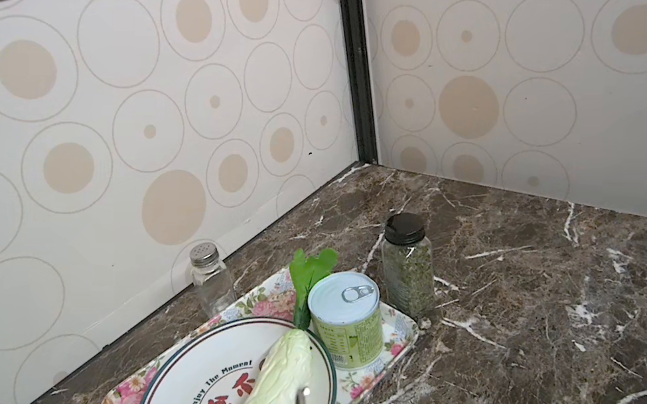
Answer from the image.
> depth of point <466, 302>
Options: 52.2 cm | 76.7 cm
52.2 cm
> how far away is point <364, 245> from the camera in this shot
Options: 64.9 cm | 125.3 cm
64.9 cm
> Which is nearer to us in this shot, point <223, 367> or point <103, 269>?
Options: point <223, 367> | point <103, 269>
point <223, 367>
> In this image, is point <83, 202> over 20 cm away from the camera?
Options: Yes | No
Yes
> Not the pixel distance, the real one: how far is point <90, 150> from point <466, 302>?
Options: 48.0 cm | 11.3 cm | 18.3 cm | 29.6 cm
48.0 cm
